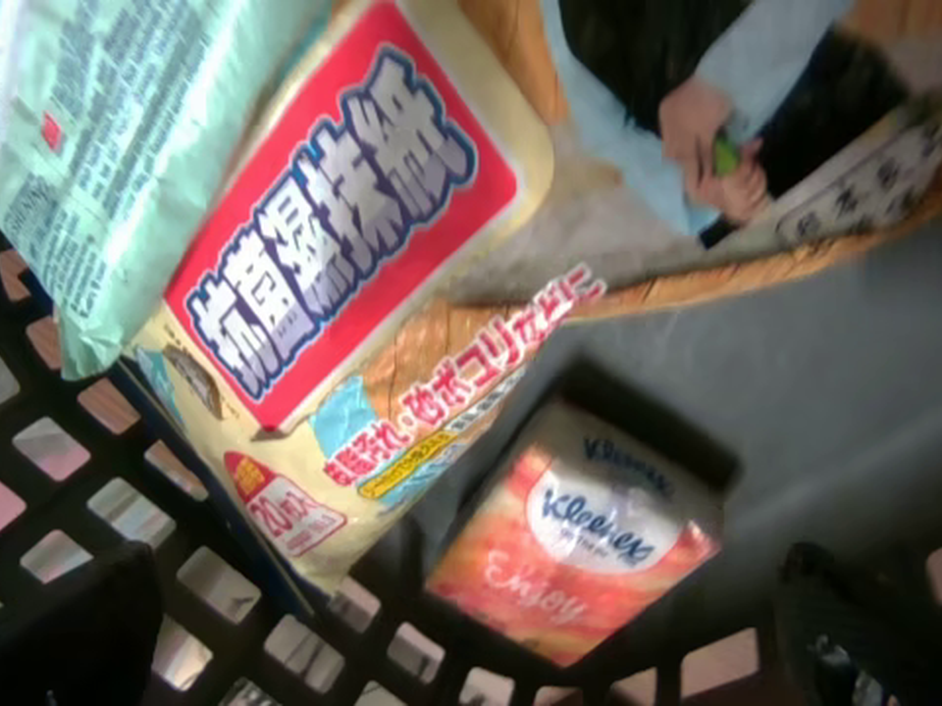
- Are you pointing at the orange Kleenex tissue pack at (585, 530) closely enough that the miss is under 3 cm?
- no
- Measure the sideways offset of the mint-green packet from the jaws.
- From here, 6.0 cm to the left.
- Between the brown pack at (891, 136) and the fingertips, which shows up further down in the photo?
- The fingertips are further down in the photo.
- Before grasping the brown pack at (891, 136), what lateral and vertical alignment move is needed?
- The offset is 5.8 cm to the right and 6.1 cm up.
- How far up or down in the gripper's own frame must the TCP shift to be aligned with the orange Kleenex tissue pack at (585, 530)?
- The up/down move of the end effector in its own frame that lines it up with the orange Kleenex tissue pack at (585, 530) is 3.5 cm down.
